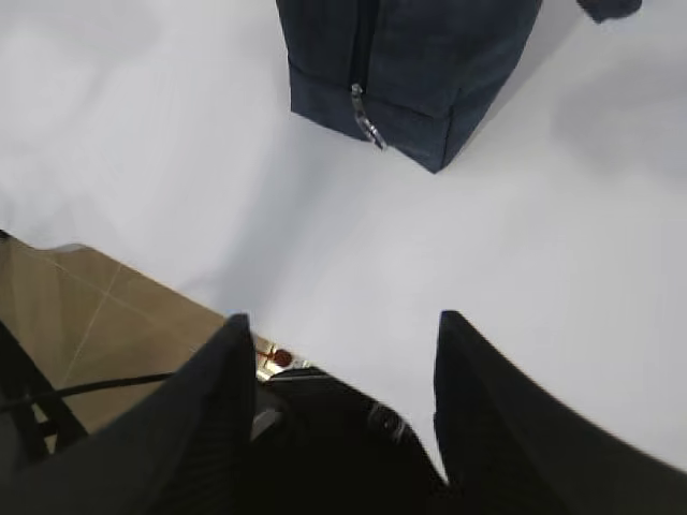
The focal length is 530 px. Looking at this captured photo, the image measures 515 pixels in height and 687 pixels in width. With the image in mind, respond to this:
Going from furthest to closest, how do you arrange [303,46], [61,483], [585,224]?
[585,224]
[303,46]
[61,483]

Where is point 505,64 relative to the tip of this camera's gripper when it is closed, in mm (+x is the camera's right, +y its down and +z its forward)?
(81, -112, 145)

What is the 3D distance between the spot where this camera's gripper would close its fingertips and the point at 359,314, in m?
0.254

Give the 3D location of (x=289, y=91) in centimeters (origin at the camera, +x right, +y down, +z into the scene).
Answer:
(-4.7, -12.2, 44.0)

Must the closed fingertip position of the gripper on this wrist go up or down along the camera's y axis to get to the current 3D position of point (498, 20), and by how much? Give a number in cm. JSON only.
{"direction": "up", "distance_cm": 11.5}

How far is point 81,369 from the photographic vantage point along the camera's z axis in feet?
4.489

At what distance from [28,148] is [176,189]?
19.3 centimetres

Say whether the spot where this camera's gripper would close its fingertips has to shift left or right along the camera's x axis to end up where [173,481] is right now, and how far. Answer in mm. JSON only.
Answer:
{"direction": "left", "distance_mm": 20}

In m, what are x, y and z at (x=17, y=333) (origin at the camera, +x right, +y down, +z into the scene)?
(-0.903, 0.263, 1.463)

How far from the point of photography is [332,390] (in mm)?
1008

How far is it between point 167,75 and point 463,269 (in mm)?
327

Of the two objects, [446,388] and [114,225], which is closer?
[446,388]

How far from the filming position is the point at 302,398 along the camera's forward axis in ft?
3.203

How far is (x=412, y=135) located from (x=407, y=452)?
70.6cm

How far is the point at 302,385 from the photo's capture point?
40.58 inches

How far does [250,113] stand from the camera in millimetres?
448

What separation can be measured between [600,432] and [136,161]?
1.551 ft

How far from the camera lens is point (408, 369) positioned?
13.86 inches

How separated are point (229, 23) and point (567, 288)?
364mm

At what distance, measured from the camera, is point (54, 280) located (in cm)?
145.9

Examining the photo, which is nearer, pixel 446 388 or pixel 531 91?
pixel 446 388

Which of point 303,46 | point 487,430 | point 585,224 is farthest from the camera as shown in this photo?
point 585,224

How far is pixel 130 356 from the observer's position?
132.6cm

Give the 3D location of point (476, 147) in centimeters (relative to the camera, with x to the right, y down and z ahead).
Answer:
(9.2, -6.4, 37.1)

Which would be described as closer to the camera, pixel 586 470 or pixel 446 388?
pixel 586 470

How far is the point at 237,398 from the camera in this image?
10.3 centimetres

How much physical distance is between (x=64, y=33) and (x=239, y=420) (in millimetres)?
581
